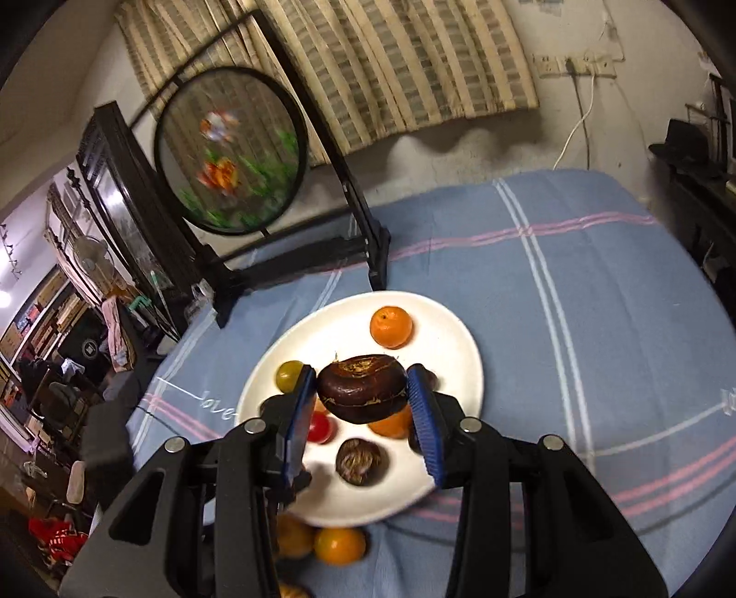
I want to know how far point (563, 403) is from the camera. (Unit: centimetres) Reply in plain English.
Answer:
From the viewpoint of this photo, point (563, 403) is 17.3 cm away.
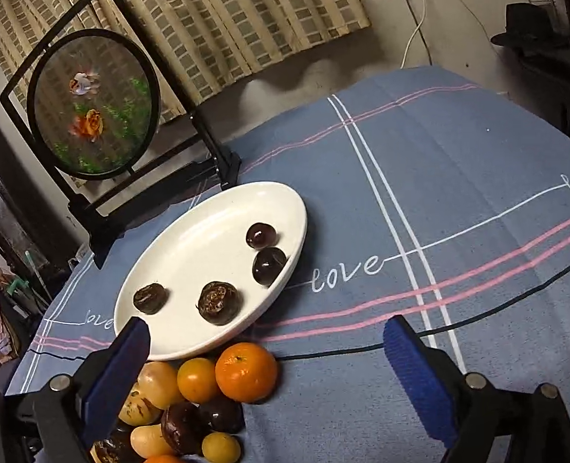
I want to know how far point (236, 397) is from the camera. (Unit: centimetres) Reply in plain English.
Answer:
From the viewpoint of this photo, point (236, 397) is 18.1 cm away.
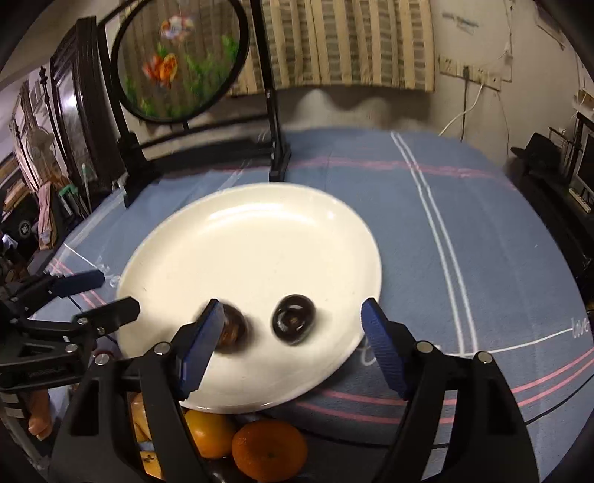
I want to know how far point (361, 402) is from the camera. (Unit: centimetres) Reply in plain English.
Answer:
From the viewpoint of this photo, point (361, 402) is 12.2 cm away.
